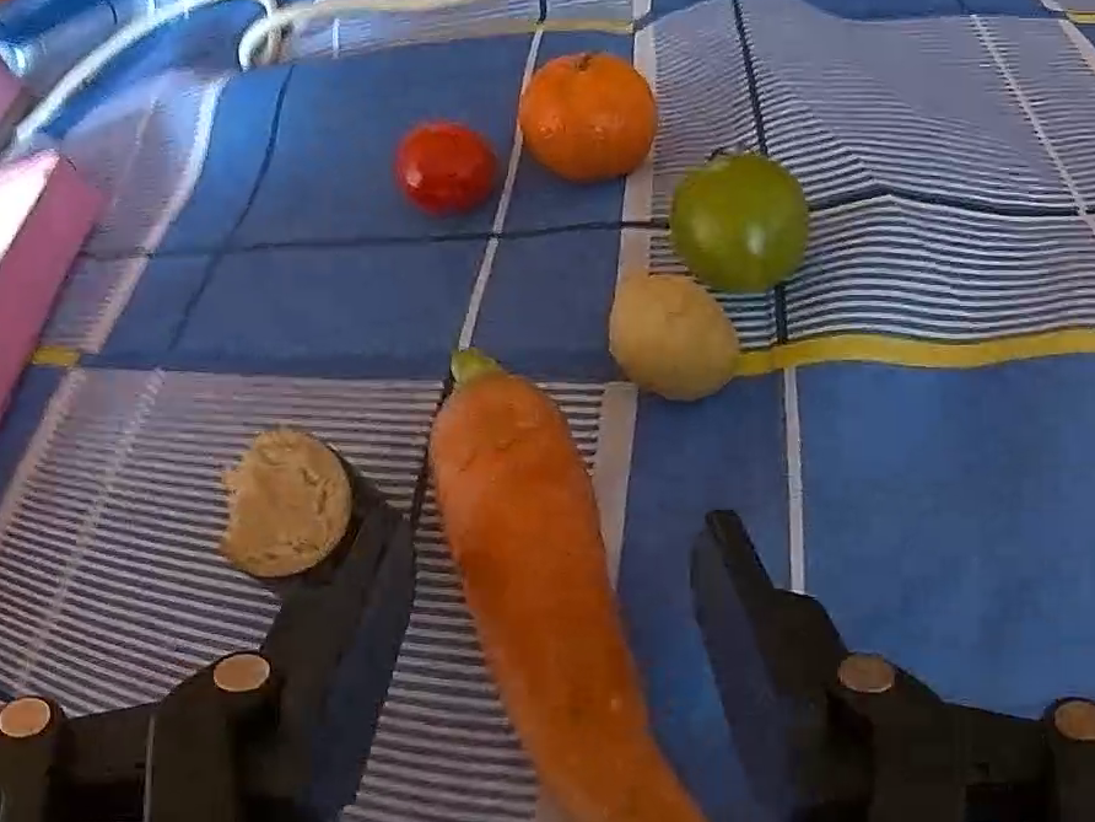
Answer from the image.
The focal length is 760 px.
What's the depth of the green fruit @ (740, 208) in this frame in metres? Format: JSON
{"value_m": 0.165}
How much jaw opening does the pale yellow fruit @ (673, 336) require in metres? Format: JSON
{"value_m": 0.027}
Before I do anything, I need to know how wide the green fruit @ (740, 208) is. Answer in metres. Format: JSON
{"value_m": 0.032}
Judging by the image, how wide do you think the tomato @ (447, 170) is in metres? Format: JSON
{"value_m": 0.030}
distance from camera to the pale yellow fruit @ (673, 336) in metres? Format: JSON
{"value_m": 0.155}
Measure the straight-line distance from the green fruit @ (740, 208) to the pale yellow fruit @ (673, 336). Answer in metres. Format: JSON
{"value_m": 0.035}
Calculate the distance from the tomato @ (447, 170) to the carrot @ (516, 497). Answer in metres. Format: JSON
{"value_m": 0.112}
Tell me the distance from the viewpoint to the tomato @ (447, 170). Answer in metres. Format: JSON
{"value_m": 0.210}
